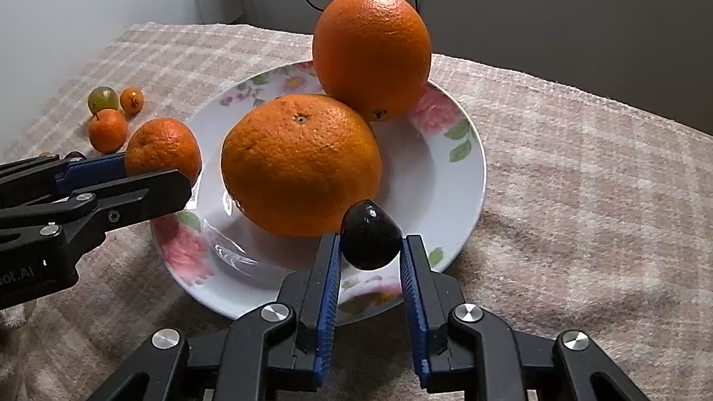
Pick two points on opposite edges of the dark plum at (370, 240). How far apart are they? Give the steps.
True size: about 2.3 cm
Edge pixels: (344, 214), (391, 261)
Apparent size = sqrt((391 - 344)^2 + (261 - 214)^2) = 66 px
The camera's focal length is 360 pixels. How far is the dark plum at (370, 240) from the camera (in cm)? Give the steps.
Distance from the camera = focal length * true size / apparent size = 360 * 2.3 / 66 = 12.5 cm
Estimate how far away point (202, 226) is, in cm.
17.1
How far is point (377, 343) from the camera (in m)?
0.144
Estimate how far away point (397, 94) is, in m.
0.178
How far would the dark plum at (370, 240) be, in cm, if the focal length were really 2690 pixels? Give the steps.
Distance from the camera = focal length * true size / apparent size = 2690 * 2.3 / 66 = 93.7 cm
